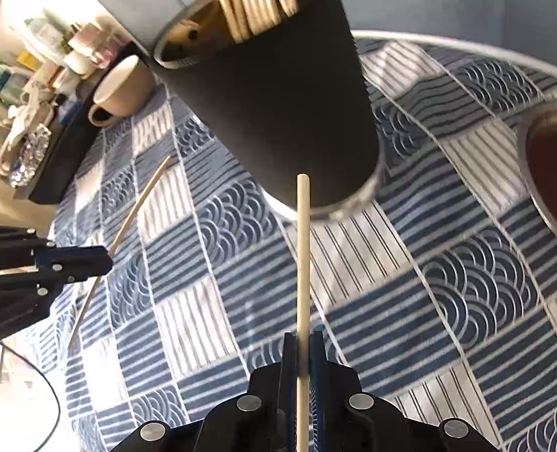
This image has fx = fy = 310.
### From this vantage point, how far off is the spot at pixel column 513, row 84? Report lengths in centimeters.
Somewhere near 21.5cm.

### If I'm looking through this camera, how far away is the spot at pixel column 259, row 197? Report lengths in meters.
Estimated at 0.275m.

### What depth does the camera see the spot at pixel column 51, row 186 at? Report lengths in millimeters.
The depth is 436mm.

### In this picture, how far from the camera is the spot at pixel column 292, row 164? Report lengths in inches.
Estimated at 7.3in.

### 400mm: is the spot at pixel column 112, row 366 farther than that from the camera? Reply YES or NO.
NO.

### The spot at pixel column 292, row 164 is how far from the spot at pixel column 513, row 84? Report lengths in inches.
Around 9.6in, point to point.

